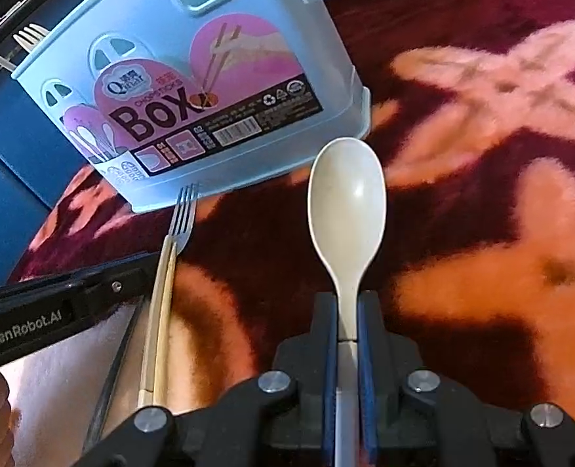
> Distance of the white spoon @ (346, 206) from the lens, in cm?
The depth is 14.1 centimeters.
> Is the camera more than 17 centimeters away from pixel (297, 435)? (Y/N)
N
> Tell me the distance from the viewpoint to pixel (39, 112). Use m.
Pixel (39, 112) sits about 0.581 meters away.
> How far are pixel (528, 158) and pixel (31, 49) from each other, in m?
Roughly 0.314 meters in a straight line.
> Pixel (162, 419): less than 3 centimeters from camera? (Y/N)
N
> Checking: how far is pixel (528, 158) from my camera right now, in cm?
About 14.2 centimeters.
